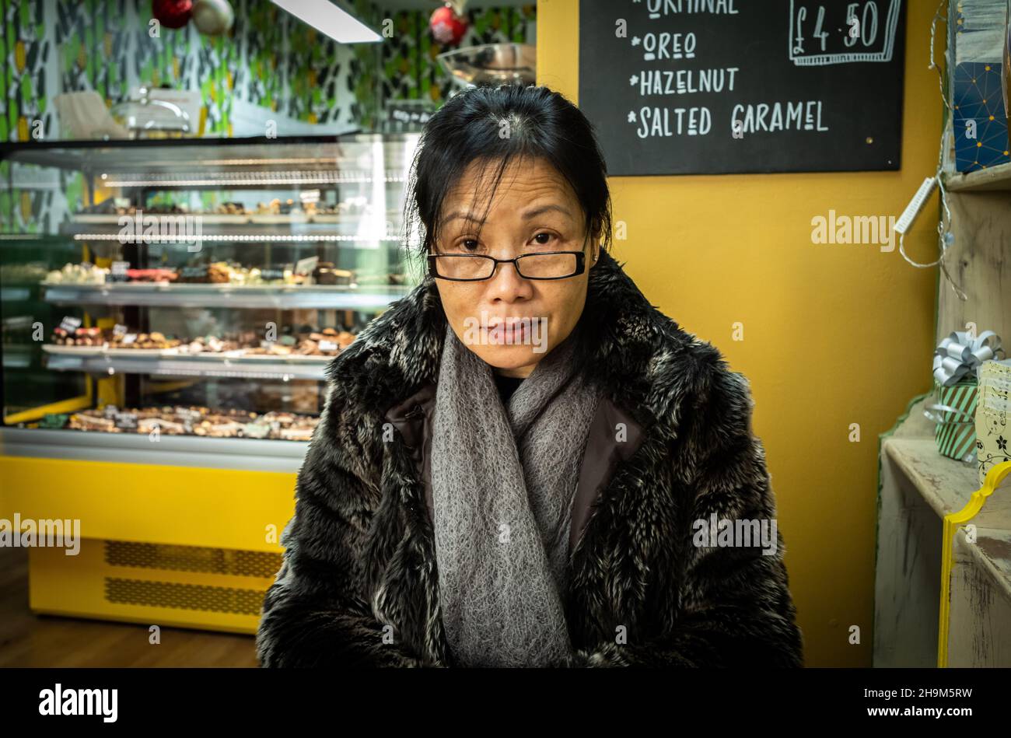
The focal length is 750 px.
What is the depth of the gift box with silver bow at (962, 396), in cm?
167.9
